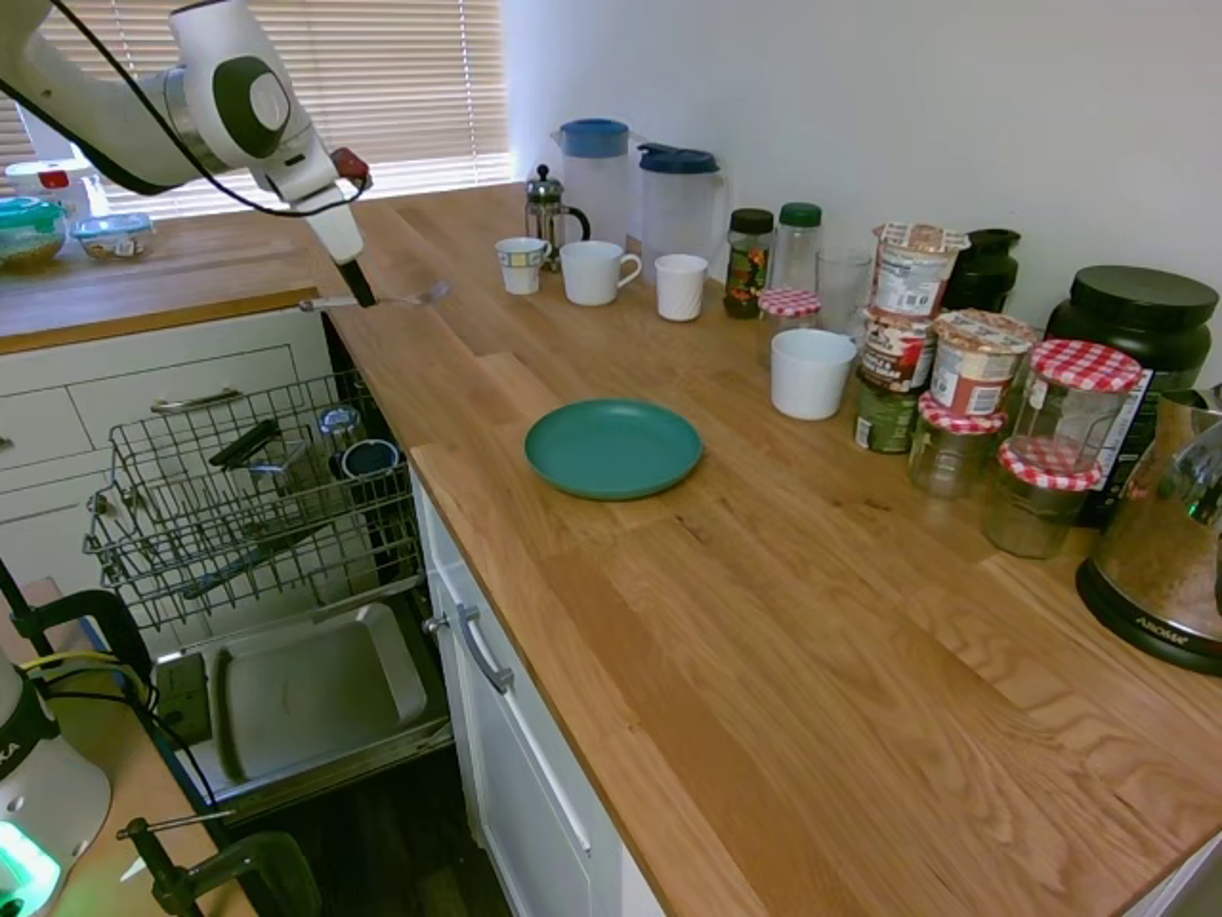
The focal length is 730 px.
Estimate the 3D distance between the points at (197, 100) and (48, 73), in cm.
10.8
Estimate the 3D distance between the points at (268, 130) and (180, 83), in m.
0.077
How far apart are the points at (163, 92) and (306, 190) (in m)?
0.146
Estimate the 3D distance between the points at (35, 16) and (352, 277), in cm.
42.4
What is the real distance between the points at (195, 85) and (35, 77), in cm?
11.8
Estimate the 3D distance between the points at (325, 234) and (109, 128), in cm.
20.3
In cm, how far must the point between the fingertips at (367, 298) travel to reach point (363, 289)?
2.3
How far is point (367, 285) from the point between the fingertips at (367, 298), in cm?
2.6
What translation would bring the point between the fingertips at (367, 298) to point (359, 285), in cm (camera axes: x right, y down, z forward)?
0.0, -1.1, -2.8
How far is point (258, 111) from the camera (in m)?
0.695
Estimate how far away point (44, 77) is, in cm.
60.4
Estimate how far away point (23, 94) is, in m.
0.603
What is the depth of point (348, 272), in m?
0.913
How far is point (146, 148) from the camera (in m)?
0.686
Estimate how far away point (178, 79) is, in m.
0.668
